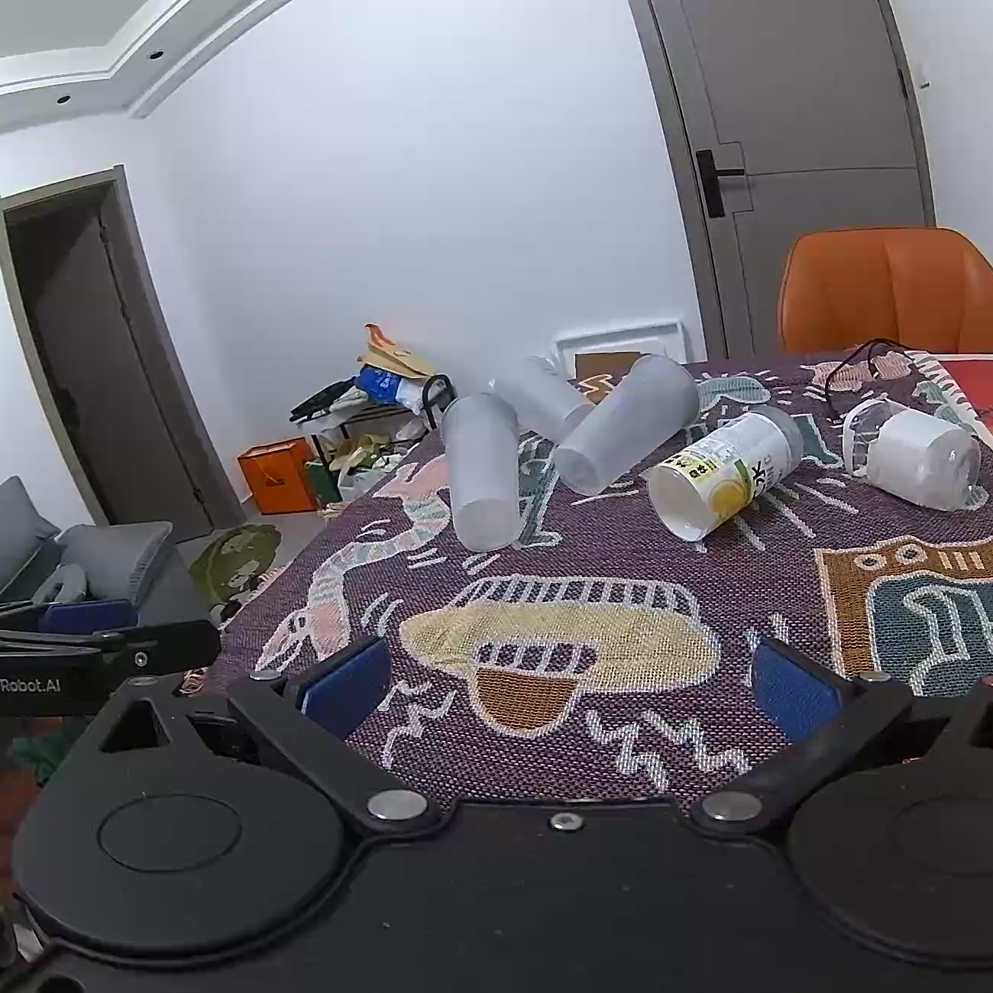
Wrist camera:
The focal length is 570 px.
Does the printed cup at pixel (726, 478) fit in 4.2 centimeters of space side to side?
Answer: no
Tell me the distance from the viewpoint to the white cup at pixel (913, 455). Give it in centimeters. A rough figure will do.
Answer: approximately 35 centimeters
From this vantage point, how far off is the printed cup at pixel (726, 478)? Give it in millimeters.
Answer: approximately 385 millimeters
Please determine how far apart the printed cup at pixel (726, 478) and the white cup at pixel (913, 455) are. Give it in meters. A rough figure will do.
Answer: approximately 0.14 meters
